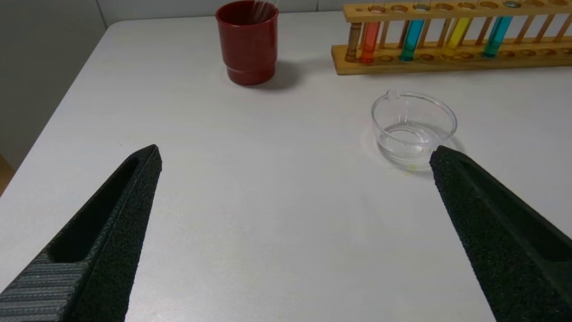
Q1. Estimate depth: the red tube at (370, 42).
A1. 48.7 cm

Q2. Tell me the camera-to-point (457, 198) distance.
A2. 11.0 cm

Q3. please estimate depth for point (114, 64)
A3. 52.6 cm

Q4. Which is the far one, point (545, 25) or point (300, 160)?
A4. Point (545, 25)

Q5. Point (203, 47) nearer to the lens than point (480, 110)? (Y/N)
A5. N

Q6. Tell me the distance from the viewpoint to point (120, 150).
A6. 40.1 cm

